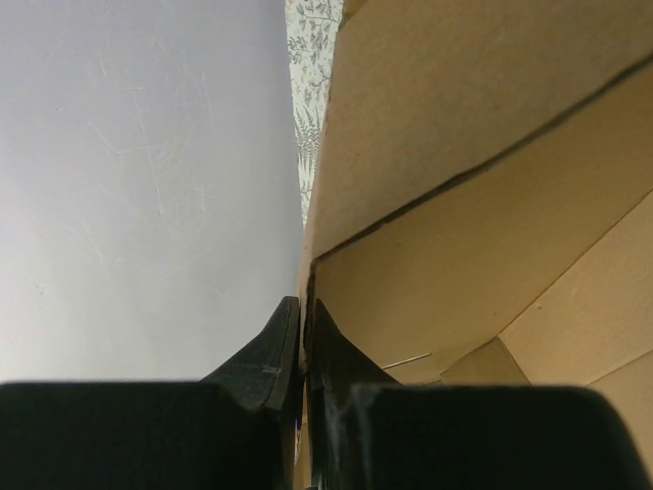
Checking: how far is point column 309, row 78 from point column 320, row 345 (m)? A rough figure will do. About 0.53 m.
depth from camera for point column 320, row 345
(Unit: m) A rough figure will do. About 0.10 m.
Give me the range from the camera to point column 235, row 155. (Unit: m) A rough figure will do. About 0.69 m.
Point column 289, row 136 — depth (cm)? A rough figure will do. About 72 cm.
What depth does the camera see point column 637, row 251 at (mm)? About 232 mm.
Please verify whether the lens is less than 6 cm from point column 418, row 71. No.
